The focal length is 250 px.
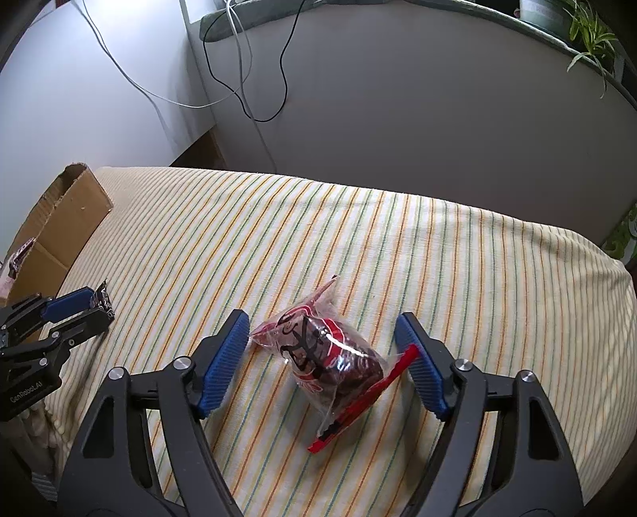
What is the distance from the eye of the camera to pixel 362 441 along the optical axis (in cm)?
8.7

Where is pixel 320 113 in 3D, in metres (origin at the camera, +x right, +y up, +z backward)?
(0.001, 0.289, -0.458)

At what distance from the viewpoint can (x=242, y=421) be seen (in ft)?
0.318

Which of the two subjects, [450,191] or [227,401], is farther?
[450,191]

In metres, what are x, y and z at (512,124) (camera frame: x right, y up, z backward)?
(0.355, 0.236, -0.301)

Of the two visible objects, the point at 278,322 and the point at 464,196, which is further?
the point at 464,196

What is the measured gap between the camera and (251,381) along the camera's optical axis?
4.30 inches

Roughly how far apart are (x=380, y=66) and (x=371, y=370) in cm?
45.7

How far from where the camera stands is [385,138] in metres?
0.452

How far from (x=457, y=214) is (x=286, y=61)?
0.446 metres

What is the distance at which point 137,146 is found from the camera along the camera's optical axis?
1.247ft

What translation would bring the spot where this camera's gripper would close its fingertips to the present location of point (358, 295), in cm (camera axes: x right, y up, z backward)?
(2.0, 1.3, -0.2)

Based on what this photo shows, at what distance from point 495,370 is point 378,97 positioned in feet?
1.501

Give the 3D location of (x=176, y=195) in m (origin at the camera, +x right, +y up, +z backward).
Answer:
(-0.136, 0.053, -0.199)

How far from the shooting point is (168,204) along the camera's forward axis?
19.3 cm

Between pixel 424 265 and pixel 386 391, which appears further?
pixel 424 265

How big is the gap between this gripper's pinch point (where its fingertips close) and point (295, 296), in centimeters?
1.9

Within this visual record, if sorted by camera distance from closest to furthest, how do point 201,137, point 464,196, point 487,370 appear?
point 487,370
point 464,196
point 201,137

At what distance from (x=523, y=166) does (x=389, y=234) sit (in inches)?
17.94

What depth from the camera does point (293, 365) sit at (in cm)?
8.4

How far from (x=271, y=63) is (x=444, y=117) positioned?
358 millimetres

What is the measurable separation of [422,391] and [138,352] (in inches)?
6.46

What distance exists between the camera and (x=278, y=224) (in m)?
0.164

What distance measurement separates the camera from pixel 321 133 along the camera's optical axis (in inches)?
19.57

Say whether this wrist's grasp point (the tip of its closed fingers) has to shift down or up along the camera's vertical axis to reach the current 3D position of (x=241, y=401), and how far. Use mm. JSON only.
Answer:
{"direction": "down", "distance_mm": 40}

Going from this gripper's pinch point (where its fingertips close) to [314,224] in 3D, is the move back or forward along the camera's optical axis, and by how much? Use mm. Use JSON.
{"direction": "forward", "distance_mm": 32}

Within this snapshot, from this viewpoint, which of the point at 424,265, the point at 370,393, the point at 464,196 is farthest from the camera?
the point at 464,196
